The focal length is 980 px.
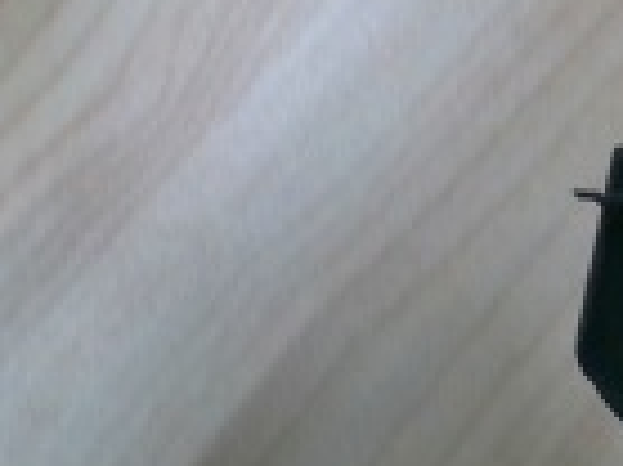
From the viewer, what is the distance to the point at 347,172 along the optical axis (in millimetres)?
144

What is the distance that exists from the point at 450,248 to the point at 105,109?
58 mm

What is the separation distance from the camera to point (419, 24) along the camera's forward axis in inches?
5.93

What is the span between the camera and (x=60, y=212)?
0.489 ft

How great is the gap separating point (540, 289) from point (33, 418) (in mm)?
73

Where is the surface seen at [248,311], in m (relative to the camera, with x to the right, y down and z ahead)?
(-0.009, 0.011, 0.139)

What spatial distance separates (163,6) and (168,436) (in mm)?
71

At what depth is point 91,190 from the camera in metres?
0.149

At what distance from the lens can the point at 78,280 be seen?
14.4 centimetres

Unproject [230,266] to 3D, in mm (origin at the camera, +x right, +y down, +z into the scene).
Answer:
(-12, 5, 142)

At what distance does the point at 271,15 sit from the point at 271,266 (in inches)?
1.65

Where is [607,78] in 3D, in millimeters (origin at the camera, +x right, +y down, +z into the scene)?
(40, -21, 143)

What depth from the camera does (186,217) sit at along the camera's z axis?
14.5cm

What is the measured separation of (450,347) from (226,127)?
47 millimetres

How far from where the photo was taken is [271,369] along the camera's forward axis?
0.135m

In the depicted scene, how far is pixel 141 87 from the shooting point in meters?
0.155

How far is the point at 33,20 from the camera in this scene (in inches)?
6.42
